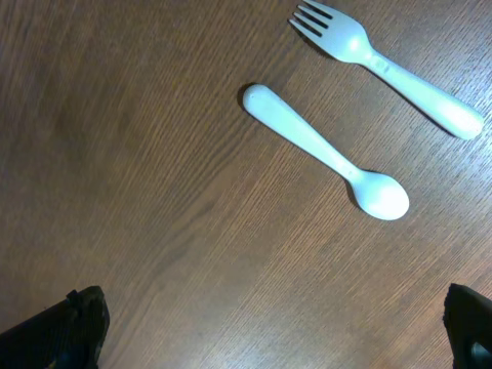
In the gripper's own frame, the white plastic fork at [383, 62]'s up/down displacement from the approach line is 5.2 cm up.
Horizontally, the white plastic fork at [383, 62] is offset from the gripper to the right.
